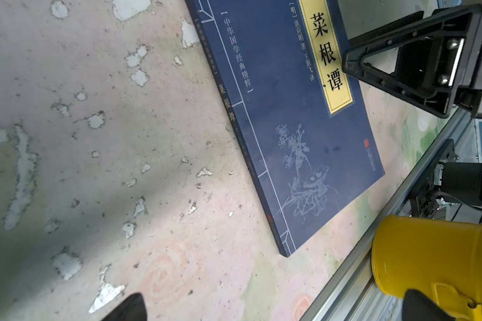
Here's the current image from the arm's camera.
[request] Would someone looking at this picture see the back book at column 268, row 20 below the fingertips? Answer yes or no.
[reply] No
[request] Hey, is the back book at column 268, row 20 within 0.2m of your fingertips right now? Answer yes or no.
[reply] Yes
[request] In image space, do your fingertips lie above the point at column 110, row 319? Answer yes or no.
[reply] Yes
